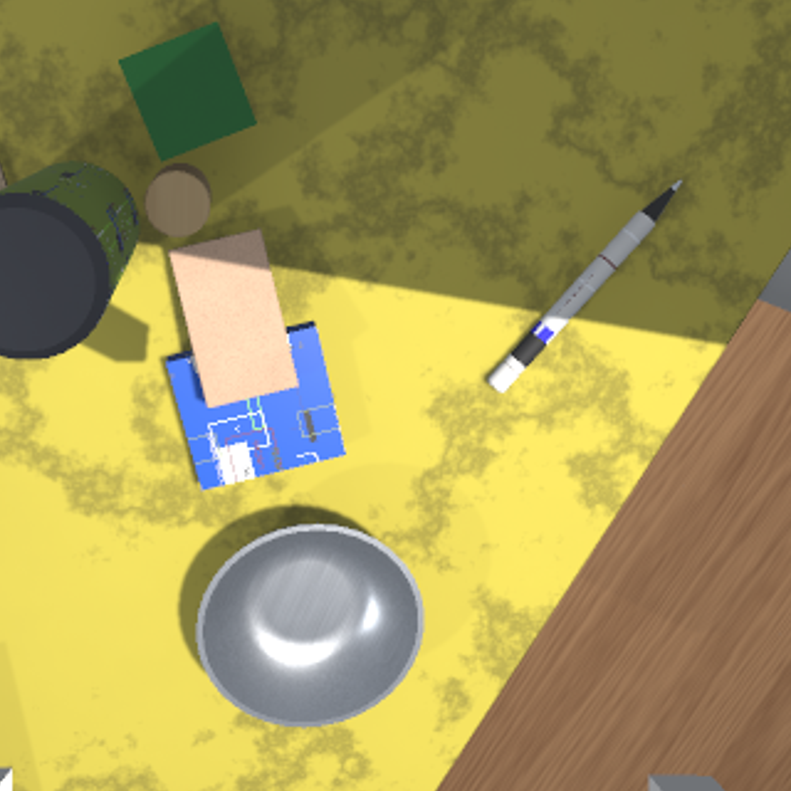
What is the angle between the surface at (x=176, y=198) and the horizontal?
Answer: roughly 0 degrees
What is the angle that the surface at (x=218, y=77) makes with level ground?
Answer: roughly 0 degrees
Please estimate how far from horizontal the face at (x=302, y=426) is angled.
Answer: roughly 0 degrees
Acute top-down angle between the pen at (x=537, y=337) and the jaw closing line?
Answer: roughly 50 degrees
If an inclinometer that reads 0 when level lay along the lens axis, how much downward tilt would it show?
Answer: roughly 69 degrees
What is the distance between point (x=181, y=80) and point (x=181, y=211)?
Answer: roughly 2.0 inches
